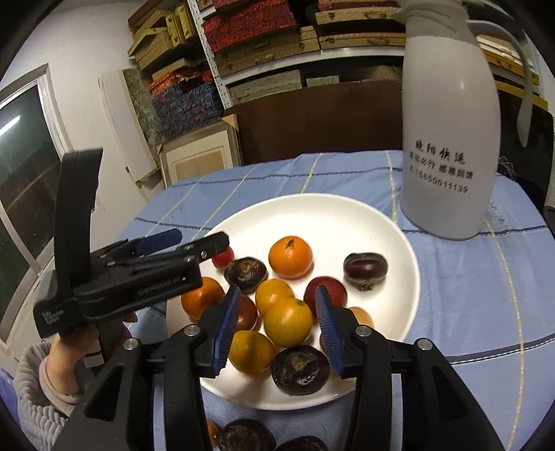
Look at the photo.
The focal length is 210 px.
Q: How far do you reckon pixel x=343, y=274 is from the dark wrinkled fruit seen at x=299, y=369?
A: 11.4 cm.
Q: Estimate depth: the dark wrinkled fruit seen at x=299, y=369.
A: 12.7 cm.
Q: Camera-to-red fruit seen at x=336, y=291 range?
A: 16.2 cm.
Q: distance from camera to pixel x=222, y=157?
A: 109.7 cm.
Q: Quick one: depth of pixel x=451, y=320?
A: 14.0 cm.
Q: Tell me the distance from the viewpoint to pixel x=168, y=276.
A: 11.2 cm.
Q: Estimate how far from the lens pixel x=343, y=274 is.
A: 21.4 cm.
